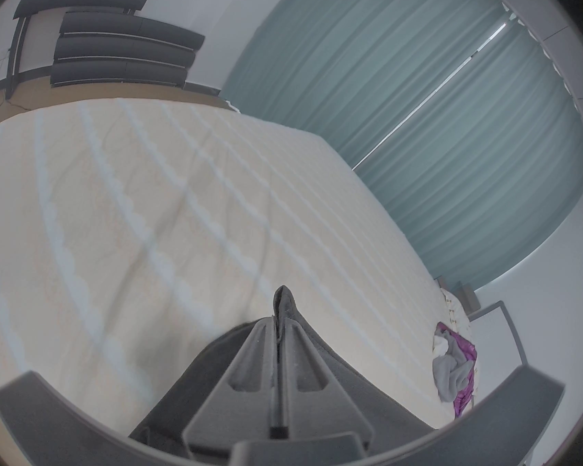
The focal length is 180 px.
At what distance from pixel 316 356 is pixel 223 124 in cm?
47.5

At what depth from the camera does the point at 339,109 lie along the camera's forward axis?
121.8 cm

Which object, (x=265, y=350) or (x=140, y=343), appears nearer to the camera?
(x=265, y=350)

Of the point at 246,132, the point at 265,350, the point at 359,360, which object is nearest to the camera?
the point at 265,350

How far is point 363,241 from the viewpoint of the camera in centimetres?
49.2

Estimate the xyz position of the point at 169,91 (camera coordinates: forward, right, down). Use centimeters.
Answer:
(114.0, -110.3, -132.1)

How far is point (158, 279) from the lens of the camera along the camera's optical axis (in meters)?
0.130

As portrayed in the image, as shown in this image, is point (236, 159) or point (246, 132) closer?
point (236, 159)

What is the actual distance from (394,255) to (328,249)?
1.512ft

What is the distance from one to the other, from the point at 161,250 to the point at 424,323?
0.777 m

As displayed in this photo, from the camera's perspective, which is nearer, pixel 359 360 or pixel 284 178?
pixel 359 360

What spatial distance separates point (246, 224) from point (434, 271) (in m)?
1.842

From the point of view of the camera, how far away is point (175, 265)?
14.7 centimetres

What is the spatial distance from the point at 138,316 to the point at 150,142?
243mm

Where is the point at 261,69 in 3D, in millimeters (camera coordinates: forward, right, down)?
(1349, -273, -1625)

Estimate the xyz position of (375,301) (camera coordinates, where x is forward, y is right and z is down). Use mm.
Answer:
(358, 186, 149)

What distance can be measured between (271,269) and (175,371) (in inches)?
6.07

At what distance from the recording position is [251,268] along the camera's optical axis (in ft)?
0.672

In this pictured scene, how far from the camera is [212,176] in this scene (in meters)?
0.250

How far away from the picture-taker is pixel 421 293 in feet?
2.213

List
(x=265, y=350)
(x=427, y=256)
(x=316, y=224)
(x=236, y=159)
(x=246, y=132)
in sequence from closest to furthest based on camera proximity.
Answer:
(x=265, y=350)
(x=236, y=159)
(x=316, y=224)
(x=246, y=132)
(x=427, y=256)

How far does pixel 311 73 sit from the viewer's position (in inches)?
46.52

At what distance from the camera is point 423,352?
40.5 cm
